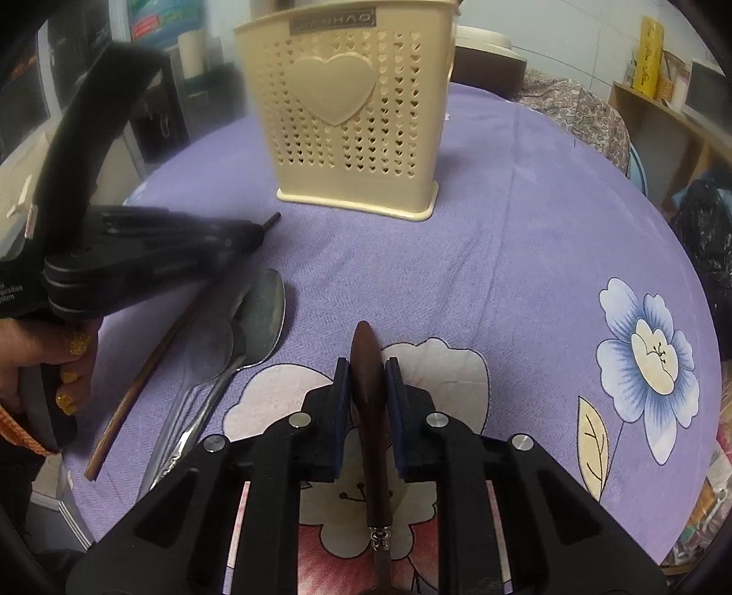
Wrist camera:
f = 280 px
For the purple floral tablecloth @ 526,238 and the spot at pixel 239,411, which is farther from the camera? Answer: Between the purple floral tablecloth @ 526,238 and the spot at pixel 239,411, the more distant from the lens is the purple floral tablecloth @ 526,238.
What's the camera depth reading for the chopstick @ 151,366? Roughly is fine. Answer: Relative to the camera, the chopstick @ 151,366 sits at a depth of 14 centimetres.
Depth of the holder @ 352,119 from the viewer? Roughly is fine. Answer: The distance from the camera to the holder @ 352,119 comes out to 15 centimetres.
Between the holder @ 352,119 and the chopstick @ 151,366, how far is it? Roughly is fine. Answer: Measured in 3D, the distance from the chopstick @ 151,366 to the holder @ 352,119 is 20 centimetres.
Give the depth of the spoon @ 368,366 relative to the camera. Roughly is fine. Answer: The spoon @ 368,366 is at a depth of 12 centimetres.
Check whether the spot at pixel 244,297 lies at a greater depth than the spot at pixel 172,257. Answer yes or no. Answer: Yes
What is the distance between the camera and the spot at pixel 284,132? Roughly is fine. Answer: From the look of it, the spot at pixel 284,132 is 17 centimetres from the camera.
